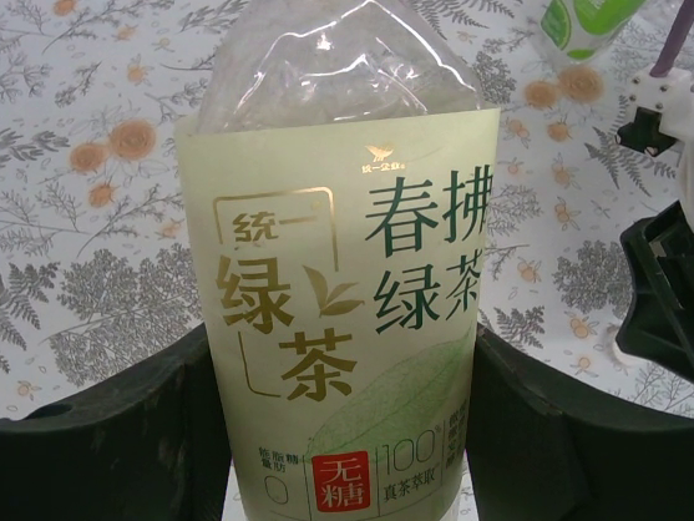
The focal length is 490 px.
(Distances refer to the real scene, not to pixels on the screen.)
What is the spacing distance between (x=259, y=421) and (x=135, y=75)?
43.3 cm

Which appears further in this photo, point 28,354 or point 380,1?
point 28,354

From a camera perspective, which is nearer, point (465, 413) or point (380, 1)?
point (380, 1)

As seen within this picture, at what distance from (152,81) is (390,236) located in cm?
42.7

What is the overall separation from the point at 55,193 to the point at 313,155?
0.410 metres

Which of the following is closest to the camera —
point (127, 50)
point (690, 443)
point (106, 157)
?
point (690, 443)

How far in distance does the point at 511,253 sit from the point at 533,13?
0.247m

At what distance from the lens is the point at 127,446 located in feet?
0.238

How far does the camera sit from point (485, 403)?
105 millimetres

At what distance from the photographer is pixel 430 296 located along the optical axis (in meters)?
0.093

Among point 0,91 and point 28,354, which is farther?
point 0,91

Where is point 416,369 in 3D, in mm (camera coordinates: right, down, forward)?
(14, 22, 97)

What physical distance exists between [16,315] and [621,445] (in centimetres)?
43.8

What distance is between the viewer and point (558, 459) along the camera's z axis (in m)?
0.068

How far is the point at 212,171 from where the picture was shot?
0.080 metres

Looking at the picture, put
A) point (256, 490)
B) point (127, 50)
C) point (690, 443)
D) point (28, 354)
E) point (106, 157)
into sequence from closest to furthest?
point (690, 443)
point (256, 490)
point (28, 354)
point (106, 157)
point (127, 50)

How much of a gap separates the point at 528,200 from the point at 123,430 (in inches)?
15.76

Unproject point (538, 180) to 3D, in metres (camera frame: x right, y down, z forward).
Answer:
(0.166, -0.070, 0.422)

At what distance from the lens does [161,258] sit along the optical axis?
0.395 m

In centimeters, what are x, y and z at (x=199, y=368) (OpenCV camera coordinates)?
(-3.2, 2.3, 10.4)

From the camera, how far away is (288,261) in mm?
84

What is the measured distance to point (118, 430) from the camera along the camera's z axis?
7.0 cm

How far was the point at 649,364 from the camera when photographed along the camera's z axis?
38.2cm
